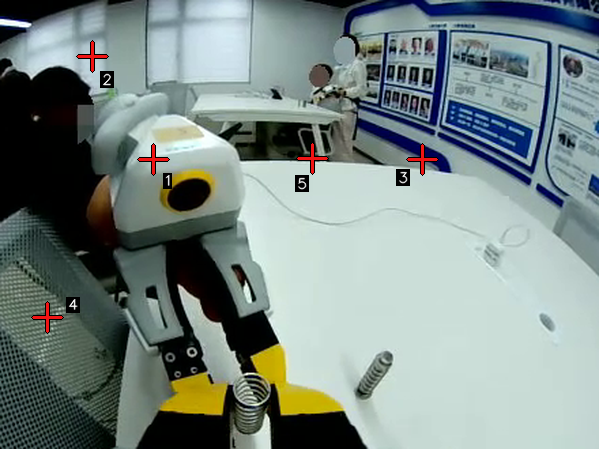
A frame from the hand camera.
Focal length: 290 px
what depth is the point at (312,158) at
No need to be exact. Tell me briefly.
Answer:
Maybe 2.5 metres.
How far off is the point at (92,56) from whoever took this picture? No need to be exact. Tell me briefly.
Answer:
Around 3.1 metres.
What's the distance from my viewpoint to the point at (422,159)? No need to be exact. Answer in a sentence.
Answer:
The depth is 3.0 metres.
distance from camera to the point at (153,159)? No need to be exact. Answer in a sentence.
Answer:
That's 0.1 metres.
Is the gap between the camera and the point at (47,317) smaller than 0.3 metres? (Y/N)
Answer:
Y
